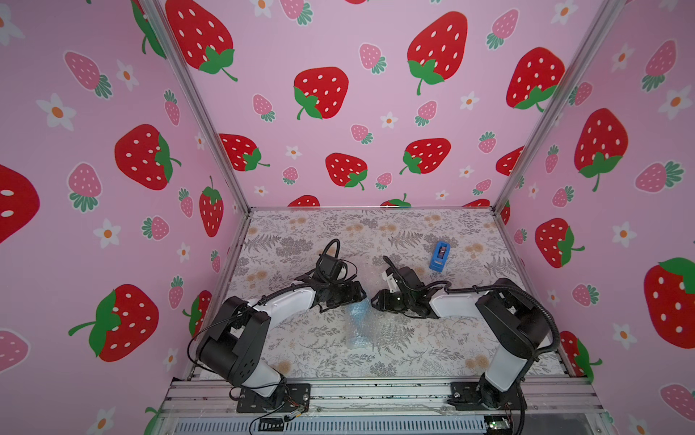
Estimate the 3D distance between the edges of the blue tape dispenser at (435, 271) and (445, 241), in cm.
12.8
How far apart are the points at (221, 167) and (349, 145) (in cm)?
51.8
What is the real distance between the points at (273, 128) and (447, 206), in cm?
84.0
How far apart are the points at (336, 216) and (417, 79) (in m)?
0.626
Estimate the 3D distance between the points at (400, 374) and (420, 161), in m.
0.792
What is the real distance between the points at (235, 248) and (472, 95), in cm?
109.3
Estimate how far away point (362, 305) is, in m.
0.854
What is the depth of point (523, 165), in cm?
106.2
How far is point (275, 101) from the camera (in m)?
0.905
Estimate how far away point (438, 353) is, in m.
0.836
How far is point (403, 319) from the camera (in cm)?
90.4
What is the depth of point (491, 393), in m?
0.656
